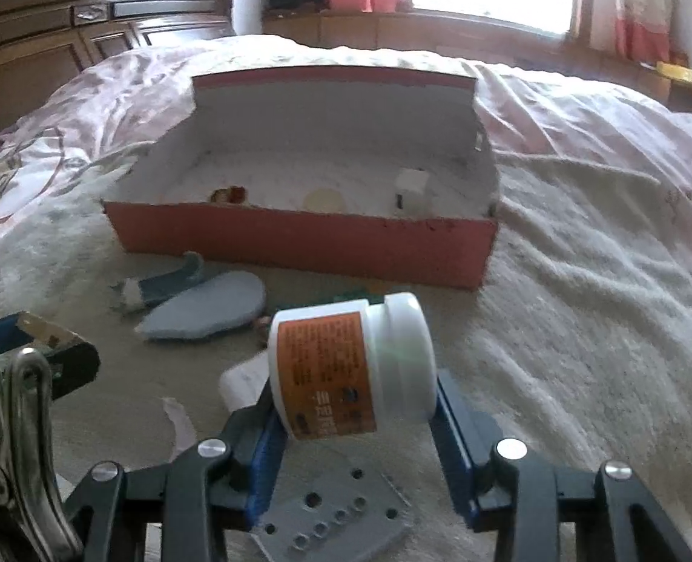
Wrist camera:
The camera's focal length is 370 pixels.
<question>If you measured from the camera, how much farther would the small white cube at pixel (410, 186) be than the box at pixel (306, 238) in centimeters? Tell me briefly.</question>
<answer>The small white cube at pixel (410, 186) is 4.0 cm farther back.</answer>
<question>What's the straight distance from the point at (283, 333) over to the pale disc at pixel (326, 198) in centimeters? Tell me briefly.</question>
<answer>Estimated: 19.0 cm.</answer>
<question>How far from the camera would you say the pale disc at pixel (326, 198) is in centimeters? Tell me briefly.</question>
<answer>Around 27.2 cm.</answer>
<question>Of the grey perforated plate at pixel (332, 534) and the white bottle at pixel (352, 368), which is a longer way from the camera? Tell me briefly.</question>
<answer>The grey perforated plate, I'd say.</answer>
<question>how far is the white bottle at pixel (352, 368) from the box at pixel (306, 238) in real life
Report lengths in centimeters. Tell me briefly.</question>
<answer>Just about 13.5 cm.</answer>
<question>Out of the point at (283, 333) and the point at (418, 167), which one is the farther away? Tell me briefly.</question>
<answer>I think the point at (418, 167).</answer>
